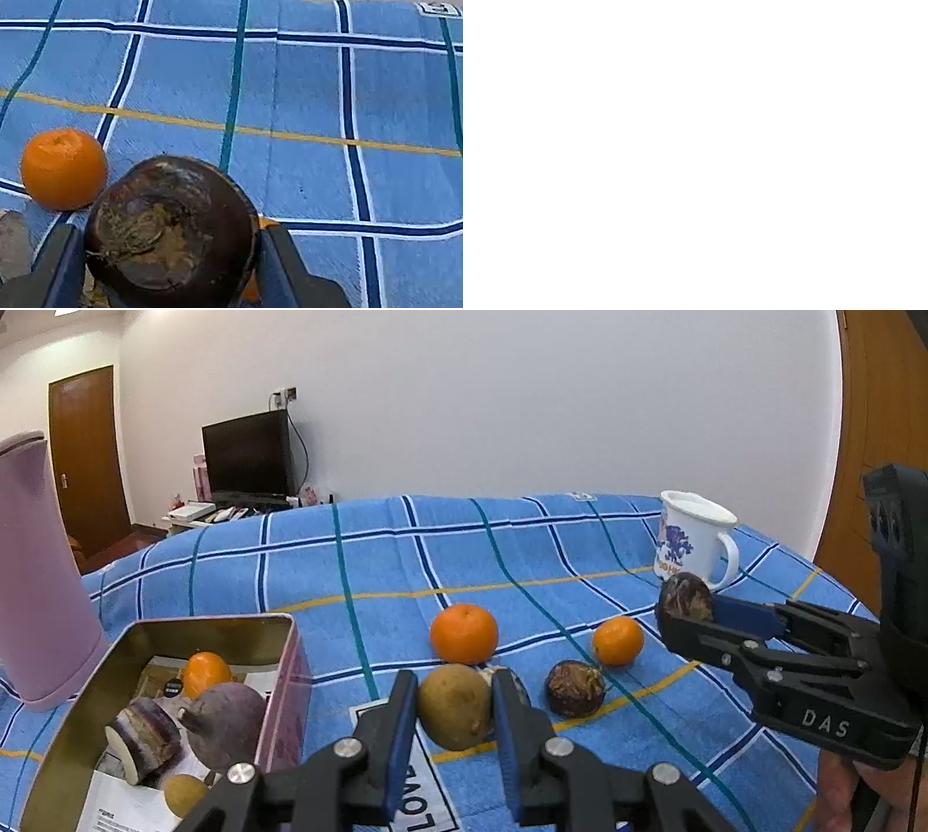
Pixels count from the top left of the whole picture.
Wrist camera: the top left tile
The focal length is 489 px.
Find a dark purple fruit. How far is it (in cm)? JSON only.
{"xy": [171, 256], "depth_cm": 10.8}
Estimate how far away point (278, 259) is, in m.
0.100
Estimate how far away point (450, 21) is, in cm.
30.9
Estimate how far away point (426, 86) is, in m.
0.292
